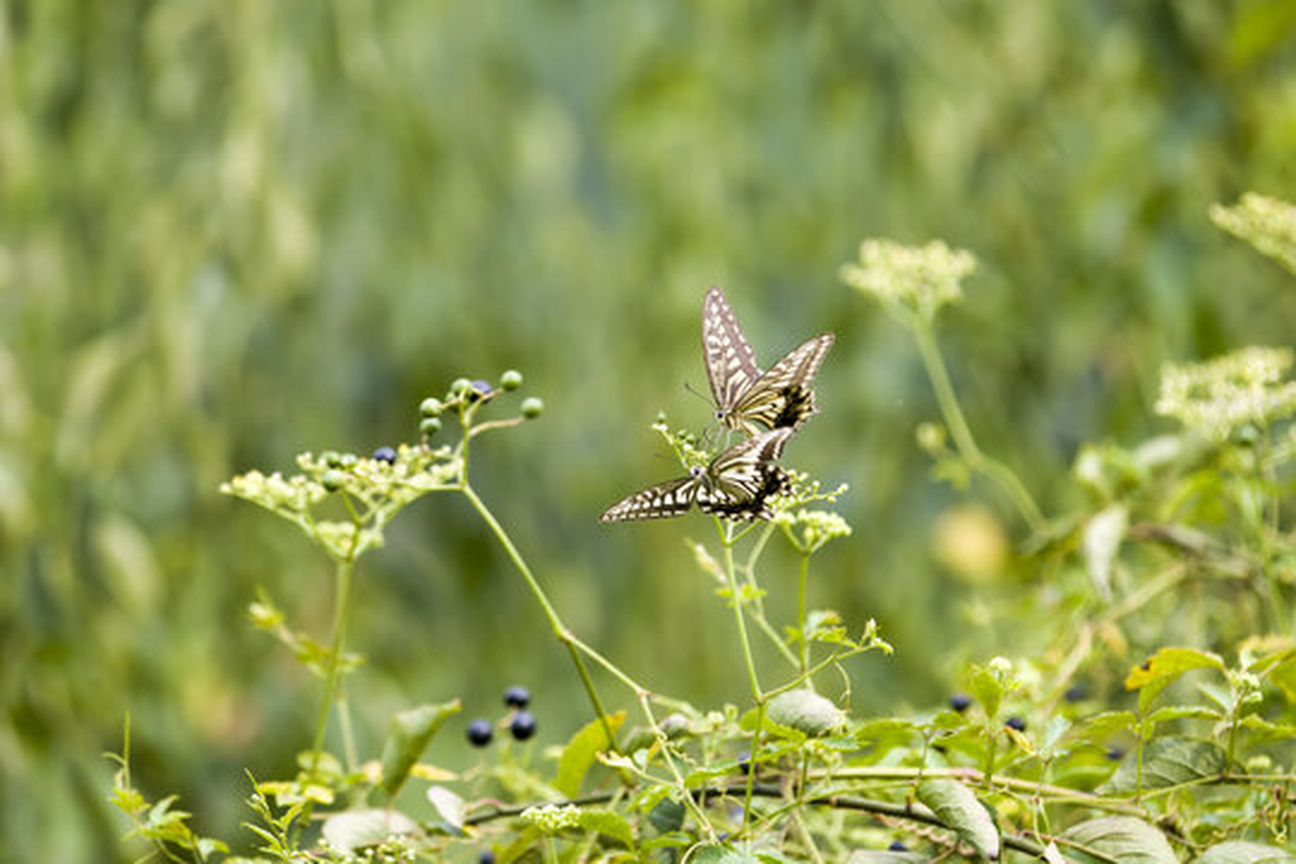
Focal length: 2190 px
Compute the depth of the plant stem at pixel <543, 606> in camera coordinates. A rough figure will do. The plant stem at pixel <543, 606> lies at roughly 0.87 m from the camera.
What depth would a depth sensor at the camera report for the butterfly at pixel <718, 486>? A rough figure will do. The butterfly at pixel <718, 486> lies at roughly 0.86 m from the camera.
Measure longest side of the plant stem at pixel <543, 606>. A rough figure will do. Physically, the plant stem at pixel <543, 606> is about 0.12 m in length.
